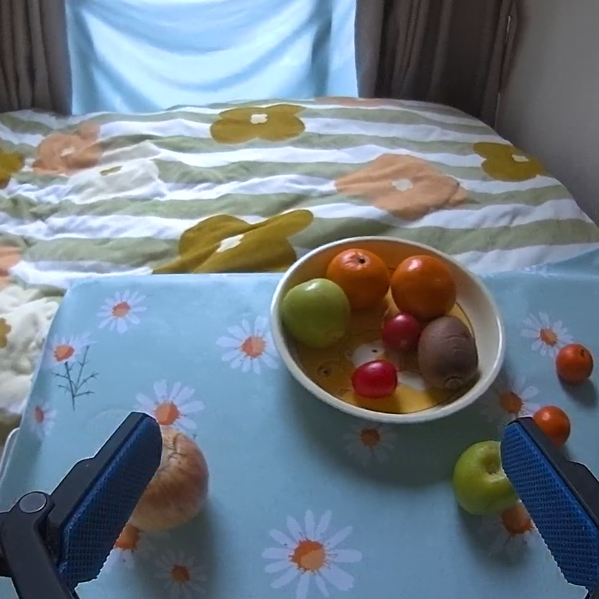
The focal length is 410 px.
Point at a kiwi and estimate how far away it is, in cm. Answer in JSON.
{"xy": [447, 351], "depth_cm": 30.0}
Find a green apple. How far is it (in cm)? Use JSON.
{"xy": [483, 488], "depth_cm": 22.6}
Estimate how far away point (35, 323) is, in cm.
55.2
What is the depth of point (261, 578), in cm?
21.6
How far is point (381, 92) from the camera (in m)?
1.40
